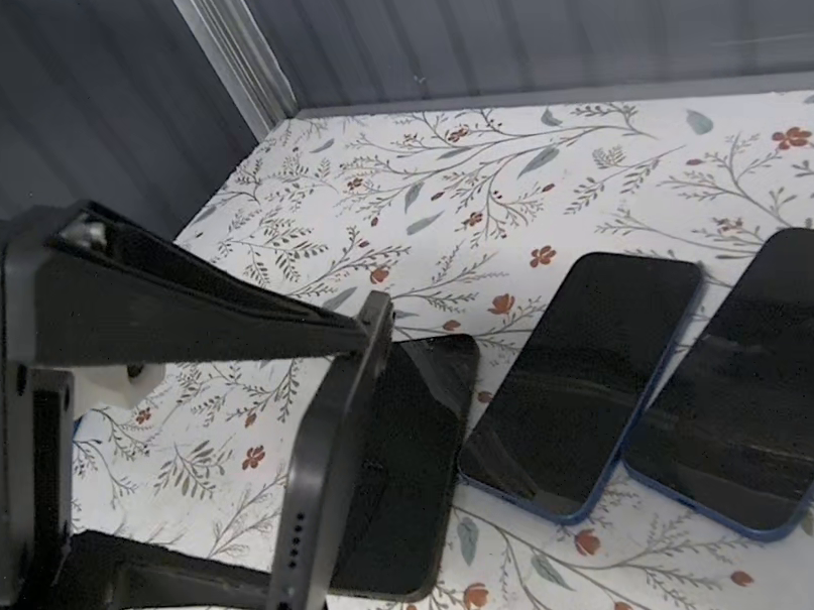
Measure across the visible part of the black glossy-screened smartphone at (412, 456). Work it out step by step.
Real size ~ 14.5 cm
Edges: (380, 597), (441, 336)
Size in pixels = sqrt((441 - 380)**2 + (597 - 336)**2) = 268 px
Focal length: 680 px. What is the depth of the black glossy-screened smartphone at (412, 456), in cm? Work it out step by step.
Depth = focal length * real size / size in pixels = 680 * 14.5 / 268 = 36.8 cm
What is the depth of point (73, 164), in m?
0.659
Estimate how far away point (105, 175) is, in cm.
68.3
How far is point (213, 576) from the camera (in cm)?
19.5
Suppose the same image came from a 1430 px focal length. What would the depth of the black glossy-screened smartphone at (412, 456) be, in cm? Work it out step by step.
Depth = focal length * real size / size in pixels = 1430 * 14.5 / 268 = 77.4 cm
